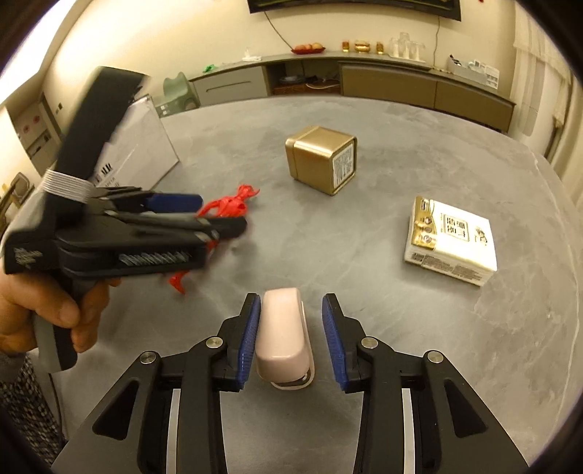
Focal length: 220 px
Identify the one closer to the camera: the spot at pixel (323, 242) or the spot at pixel (392, 116).
the spot at pixel (323, 242)
Depth estimate for the spot at pixel (127, 266), please. Measure in millimeters.
85 mm
what depth is the spot at pixel (306, 87) at
Measure in millimeters.
1201 mm
the depth at the spot at pixel (463, 127) (millimeters)?
276 mm
camera to the spot at pixel (340, 92) distance pls
Measure in millimeters.
1152 mm
What's the z-distance of the spot at pixel (351, 399) from the camera (millimeters)?
105 mm
